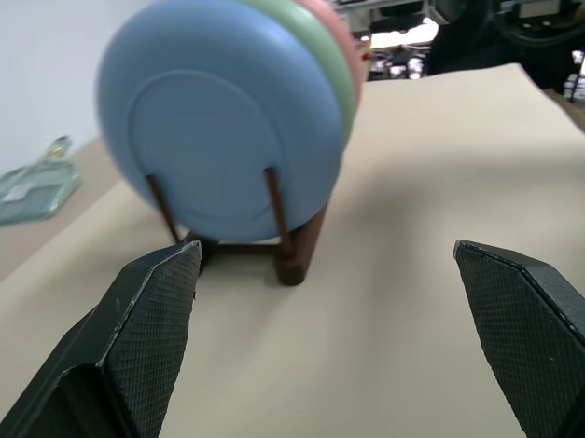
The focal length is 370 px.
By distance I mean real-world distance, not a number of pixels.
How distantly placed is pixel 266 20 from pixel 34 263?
1.115ft

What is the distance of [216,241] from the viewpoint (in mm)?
325

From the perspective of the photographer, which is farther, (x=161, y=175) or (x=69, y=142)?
(x=69, y=142)

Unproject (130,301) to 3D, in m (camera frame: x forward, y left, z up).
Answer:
(0.065, 0.029, -0.015)

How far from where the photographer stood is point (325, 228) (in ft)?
1.09

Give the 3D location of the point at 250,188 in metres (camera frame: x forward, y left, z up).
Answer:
(0.250, 0.029, 0.020)

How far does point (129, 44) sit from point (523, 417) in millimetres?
247

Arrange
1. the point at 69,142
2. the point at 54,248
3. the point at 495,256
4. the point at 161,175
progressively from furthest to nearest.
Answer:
the point at 69,142 > the point at 54,248 > the point at 161,175 > the point at 495,256

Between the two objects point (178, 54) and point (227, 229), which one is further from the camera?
point (227, 229)

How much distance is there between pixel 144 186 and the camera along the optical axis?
273 millimetres

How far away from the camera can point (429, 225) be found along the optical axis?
1.023 ft

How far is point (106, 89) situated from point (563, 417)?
267 mm

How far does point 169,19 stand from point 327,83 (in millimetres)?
96

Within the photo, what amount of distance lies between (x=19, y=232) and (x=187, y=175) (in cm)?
32.2

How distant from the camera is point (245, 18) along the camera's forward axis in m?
0.20

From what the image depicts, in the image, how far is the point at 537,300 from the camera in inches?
2.67

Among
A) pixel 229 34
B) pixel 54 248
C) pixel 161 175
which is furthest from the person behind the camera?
pixel 54 248

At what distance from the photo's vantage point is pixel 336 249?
306 mm

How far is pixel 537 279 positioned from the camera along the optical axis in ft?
0.23

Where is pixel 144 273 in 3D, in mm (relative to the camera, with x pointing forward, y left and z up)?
(73, 29, -11)

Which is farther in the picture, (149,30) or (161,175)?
(161,175)

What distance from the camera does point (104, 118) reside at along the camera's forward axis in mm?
249

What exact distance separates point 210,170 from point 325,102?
0.289ft
